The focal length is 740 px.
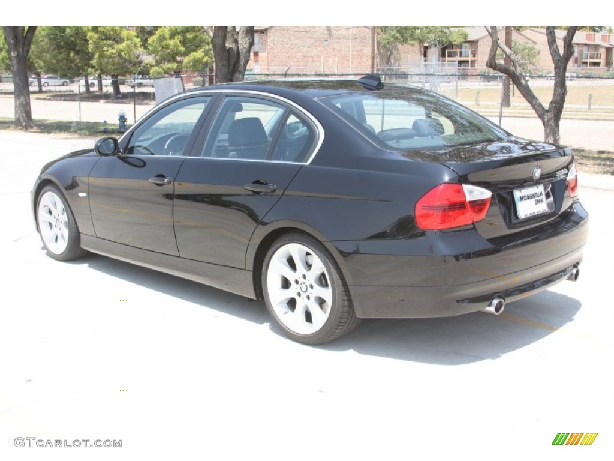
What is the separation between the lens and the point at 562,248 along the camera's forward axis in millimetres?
4727

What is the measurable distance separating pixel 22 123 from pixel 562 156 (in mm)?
22171

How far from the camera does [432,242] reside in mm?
4141

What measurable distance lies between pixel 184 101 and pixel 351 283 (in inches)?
88.4

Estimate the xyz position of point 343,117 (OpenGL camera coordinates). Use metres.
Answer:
(0.23, 0.72, -4.75)

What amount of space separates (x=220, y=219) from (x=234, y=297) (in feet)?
3.36

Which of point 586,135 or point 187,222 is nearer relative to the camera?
point 187,222

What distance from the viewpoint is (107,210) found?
609 centimetres

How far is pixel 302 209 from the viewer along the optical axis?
459cm

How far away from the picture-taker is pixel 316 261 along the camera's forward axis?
4.60 metres

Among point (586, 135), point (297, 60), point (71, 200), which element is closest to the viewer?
point (71, 200)

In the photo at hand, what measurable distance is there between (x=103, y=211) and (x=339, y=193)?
8.24 ft

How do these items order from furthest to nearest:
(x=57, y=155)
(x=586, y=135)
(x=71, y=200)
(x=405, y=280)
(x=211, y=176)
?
(x=586, y=135)
(x=57, y=155)
(x=71, y=200)
(x=211, y=176)
(x=405, y=280)

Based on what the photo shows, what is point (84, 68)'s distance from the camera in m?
46.7

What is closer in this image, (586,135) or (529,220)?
(529,220)

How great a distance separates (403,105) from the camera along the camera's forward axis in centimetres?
532

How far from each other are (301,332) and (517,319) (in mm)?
1613

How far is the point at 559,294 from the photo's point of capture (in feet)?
19.3

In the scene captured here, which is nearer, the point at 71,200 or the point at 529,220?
the point at 529,220

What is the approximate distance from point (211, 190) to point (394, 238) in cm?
154

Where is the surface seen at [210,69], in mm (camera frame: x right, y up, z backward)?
(-5786, 9680, -44688)

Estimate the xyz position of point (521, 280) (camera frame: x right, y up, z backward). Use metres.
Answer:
(1.30, -0.30, -4.48)

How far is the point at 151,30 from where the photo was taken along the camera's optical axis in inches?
1750
